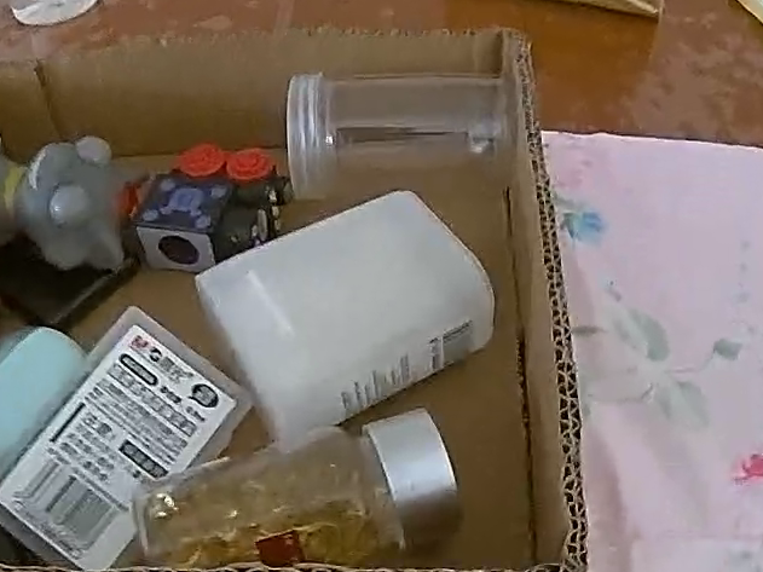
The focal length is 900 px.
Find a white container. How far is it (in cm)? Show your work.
Pixel: (345, 311)
Edge pixels: (232, 368), (466, 247)
Size in pixels = sqrt((466 - 232)^2 + (368 - 247)^2) = 263 px
True size: about 8.7 cm
Depth = focal length * true size / size in pixels = 900 * 8.7 / 263 = 29.8 cm
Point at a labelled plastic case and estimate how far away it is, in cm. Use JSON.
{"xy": [121, 438], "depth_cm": 28.7}
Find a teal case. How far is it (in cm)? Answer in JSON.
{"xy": [12, 396], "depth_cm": 29.3}
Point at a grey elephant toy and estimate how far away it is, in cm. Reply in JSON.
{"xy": [61, 196], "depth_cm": 31.9}
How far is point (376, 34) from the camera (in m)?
0.35
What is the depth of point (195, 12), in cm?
49.8
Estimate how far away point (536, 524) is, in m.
0.28
